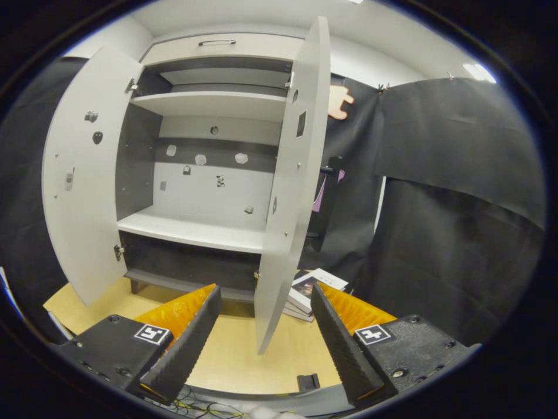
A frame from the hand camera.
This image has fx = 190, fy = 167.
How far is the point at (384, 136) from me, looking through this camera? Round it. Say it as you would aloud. Ninety centimetres
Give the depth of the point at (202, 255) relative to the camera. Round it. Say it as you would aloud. Seventy-three centimetres
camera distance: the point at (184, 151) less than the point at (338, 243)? Yes
